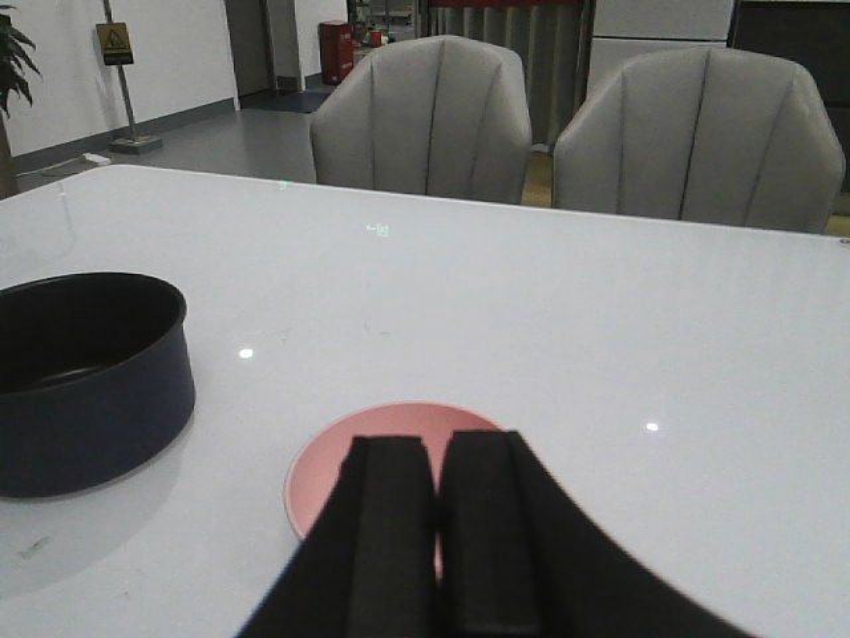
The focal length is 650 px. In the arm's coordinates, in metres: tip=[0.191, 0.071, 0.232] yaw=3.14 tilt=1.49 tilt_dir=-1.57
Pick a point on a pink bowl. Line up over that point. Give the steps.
Pink bowl: at (432, 422)
Going straight down, the gripper lands: below the image
Offset right in the image ≈ -0.006 m
Offset up in the image ≈ 0.244 m
Image right, in the arm's axes = (cos(yaw), sin(yaw)) = (cos(3.14), sin(3.14)) = (-1.000, 0.002)
Image up, in the arm's axes = (-sin(yaw), cos(yaw)) = (-0.002, -1.000)
Move = offset right × image right + offset up × image up = -0.006 × (-1.000, 0.002) + 0.244 × (-0.002, -1.000) = (0.006, -0.244) m
Target = tip + move = (0.191, 0.071) + (0.006, -0.244) = (0.197, -0.173) m
Distance to move = √(0.006² + (-0.244)²) = 0.244 m
Already lined up (within 0.02 m)? 0.244 ≥ 0.02, so no
